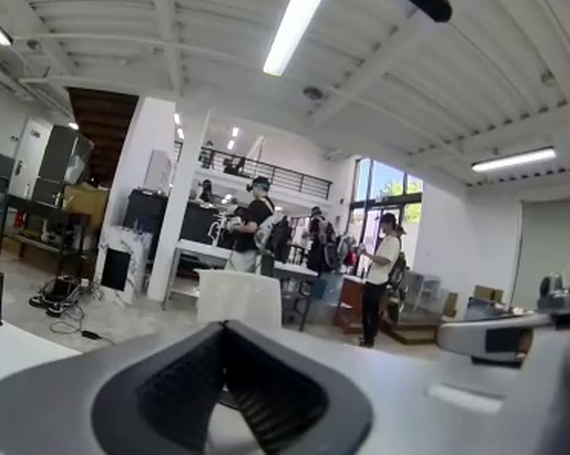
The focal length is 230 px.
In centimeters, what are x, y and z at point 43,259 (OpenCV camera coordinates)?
(-293.4, 48.2, 185.9)

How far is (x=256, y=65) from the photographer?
6.482 ft

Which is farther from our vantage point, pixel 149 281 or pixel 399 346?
pixel 399 346

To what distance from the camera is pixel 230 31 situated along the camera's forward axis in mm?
1667

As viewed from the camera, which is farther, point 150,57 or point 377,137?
point 377,137

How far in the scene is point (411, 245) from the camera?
5989 mm

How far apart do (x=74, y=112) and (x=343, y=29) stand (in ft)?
13.138

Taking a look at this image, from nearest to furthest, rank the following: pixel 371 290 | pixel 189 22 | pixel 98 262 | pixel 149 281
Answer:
pixel 189 22
pixel 98 262
pixel 149 281
pixel 371 290

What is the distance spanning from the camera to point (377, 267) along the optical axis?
2.781 metres

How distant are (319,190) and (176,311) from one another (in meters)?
4.590

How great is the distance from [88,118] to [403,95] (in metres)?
4.509

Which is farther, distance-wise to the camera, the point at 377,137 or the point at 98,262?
the point at 377,137

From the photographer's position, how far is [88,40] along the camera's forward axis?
1.488 m

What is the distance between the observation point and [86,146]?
94.88 inches

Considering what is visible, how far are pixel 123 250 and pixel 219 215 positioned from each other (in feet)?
4.437

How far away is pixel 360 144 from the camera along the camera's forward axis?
11.173 ft

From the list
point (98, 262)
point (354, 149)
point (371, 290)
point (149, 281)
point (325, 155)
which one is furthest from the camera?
point (325, 155)

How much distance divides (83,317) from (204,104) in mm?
2758

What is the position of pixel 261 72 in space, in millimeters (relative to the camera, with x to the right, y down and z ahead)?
(-185, -1727, 2270)

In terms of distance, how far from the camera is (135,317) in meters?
1.812

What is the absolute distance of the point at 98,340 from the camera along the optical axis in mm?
1246

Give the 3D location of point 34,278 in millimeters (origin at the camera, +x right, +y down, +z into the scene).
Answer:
(-2556, 616, 1491)

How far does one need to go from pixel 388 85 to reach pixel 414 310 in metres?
4.166
